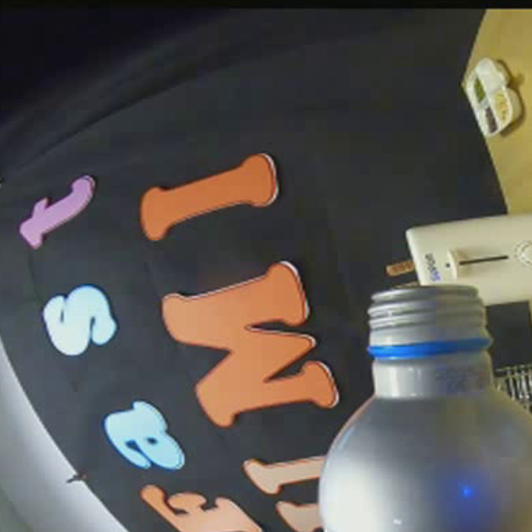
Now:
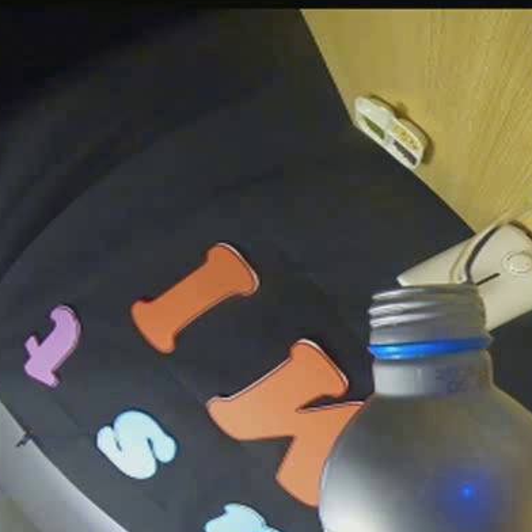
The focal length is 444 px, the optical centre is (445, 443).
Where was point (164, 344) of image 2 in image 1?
[156, 232]
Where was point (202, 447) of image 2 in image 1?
[139, 338]
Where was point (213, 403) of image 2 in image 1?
[170, 299]
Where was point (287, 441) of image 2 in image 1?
[222, 354]
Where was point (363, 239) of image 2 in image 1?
[387, 186]
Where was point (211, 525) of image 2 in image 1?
[112, 419]
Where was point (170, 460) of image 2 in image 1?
[102, 343]
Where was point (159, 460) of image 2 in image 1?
[92, 341]
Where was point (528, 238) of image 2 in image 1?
out of view
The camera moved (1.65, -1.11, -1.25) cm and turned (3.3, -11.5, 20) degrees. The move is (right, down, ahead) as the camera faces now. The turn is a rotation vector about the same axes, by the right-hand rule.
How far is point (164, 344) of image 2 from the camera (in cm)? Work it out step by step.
In image 1: (156, 232)
Lens distortion: too large to triangulate
Estimated depth ≈ 74.6 cm
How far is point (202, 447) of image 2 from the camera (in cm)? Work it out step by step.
In image 1: (139, 338)
Lens distortion: too large to triangulate
Estimated depth ≈ 89.1 cm
